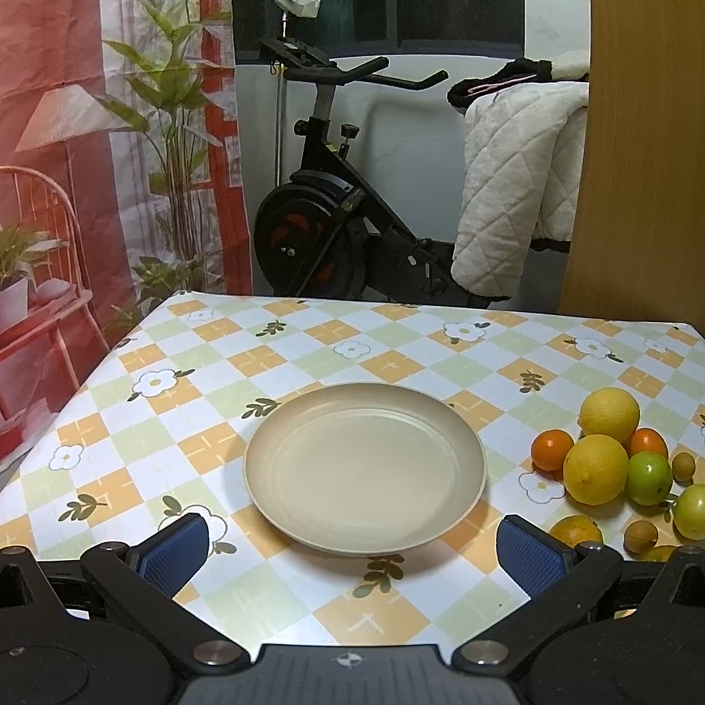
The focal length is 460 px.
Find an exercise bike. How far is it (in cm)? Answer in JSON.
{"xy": [328, 236], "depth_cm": 133.9}
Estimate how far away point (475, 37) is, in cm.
108.1
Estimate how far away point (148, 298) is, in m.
1.032
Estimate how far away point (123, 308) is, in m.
0.983
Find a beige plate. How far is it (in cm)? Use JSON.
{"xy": [365, 470], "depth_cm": 38.3}
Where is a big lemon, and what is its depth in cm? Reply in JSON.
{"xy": [595, 467], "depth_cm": 31.8}
